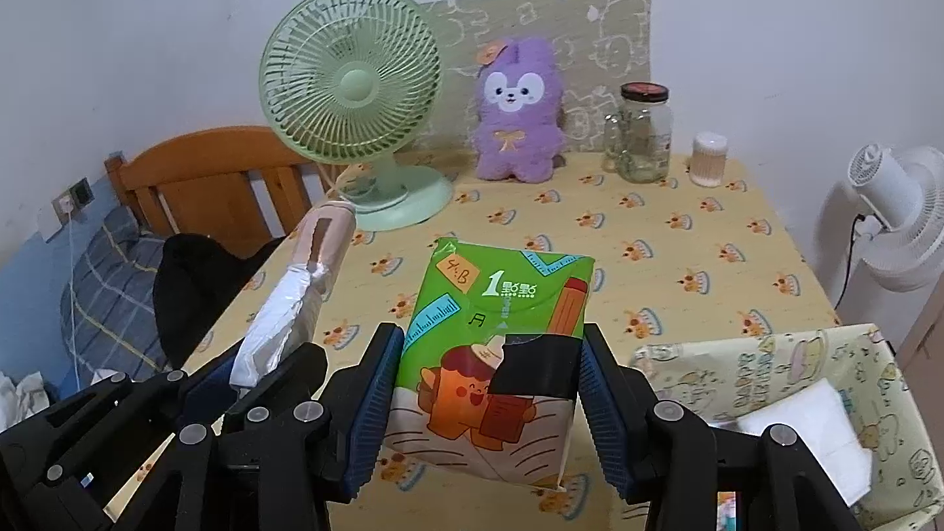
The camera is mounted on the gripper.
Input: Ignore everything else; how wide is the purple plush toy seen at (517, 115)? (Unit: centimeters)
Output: approx. 12.6cm
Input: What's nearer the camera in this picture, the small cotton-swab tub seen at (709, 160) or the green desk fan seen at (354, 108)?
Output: the green desk fan
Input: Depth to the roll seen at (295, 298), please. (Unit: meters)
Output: approx. 0.136m
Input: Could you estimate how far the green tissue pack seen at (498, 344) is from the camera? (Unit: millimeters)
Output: approx. 108mm
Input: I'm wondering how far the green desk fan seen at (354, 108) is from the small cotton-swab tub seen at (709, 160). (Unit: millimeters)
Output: approx. 490mm
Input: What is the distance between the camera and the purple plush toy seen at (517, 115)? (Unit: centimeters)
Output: approx. 56.8cm
